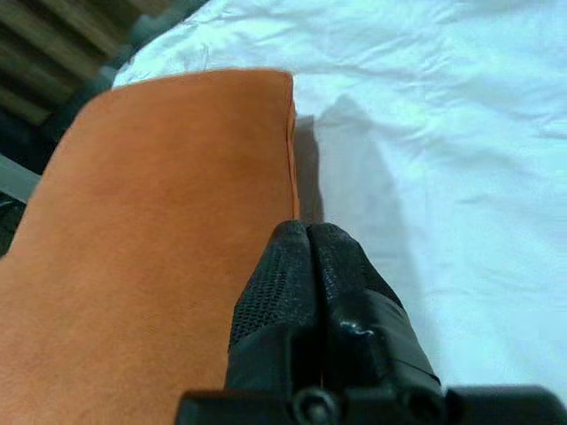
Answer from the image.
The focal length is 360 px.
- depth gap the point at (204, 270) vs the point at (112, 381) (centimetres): 3.1
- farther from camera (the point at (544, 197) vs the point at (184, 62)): point at (184, 62)
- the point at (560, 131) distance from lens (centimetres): 22.8
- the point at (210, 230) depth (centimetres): 22.4
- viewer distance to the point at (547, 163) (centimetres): 22.5
